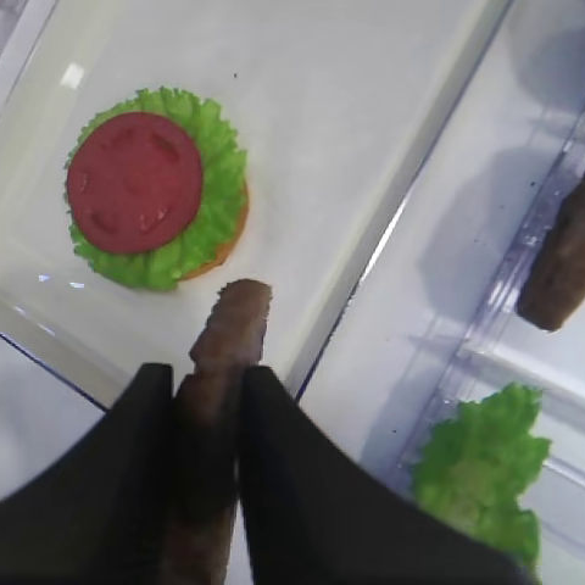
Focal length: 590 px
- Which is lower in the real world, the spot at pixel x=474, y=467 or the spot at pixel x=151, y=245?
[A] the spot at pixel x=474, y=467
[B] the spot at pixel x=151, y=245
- B
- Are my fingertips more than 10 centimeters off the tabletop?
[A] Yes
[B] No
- A
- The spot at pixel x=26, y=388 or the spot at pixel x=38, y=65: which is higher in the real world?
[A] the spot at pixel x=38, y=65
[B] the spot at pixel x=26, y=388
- A
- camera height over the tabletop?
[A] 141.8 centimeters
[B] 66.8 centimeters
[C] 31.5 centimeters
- C
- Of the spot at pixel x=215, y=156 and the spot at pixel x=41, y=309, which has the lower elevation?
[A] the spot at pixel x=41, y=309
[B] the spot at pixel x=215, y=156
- A
